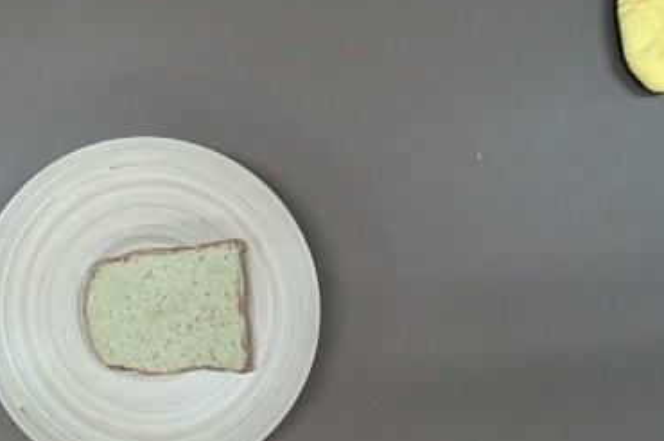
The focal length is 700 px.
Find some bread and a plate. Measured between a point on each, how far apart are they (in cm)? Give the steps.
Bread: pixel (166, 312), depth ≈ 61.2 cm
Plate: pixel (113, 198), depth ≈ 61.2 cm
Gap in the image plane ≈ 11.1 cm
Depth gap = 61.2 − 61.2 = 0.0 cm
Straight-line distance = √(gap in the image plane² + depth gap²) = √(11.1² + 0.0²) = 11.1 cm
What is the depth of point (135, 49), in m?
0.619
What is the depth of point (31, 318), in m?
0.622
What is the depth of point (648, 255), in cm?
62.3
